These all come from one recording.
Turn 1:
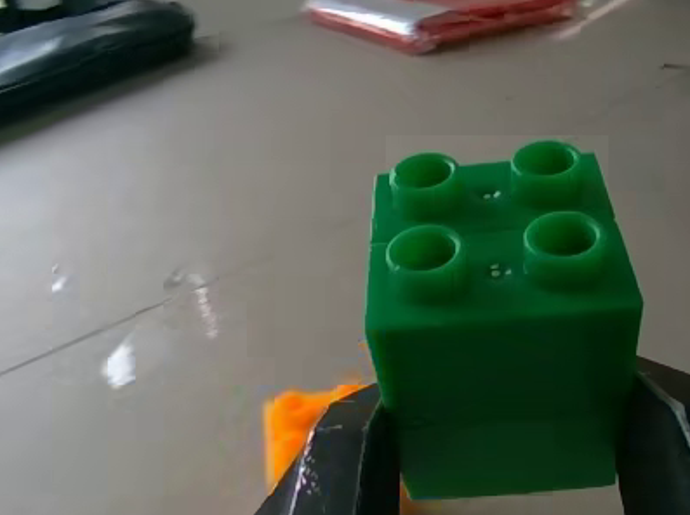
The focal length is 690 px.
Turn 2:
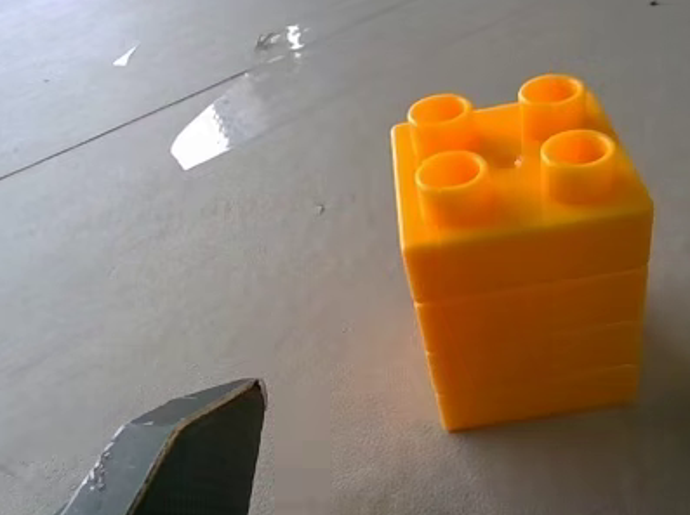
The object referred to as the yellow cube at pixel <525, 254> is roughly 4.9 centimetres long.
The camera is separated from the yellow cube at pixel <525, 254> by 8.8 centimetres.
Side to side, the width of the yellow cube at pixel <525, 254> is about 3.2 centimetres.
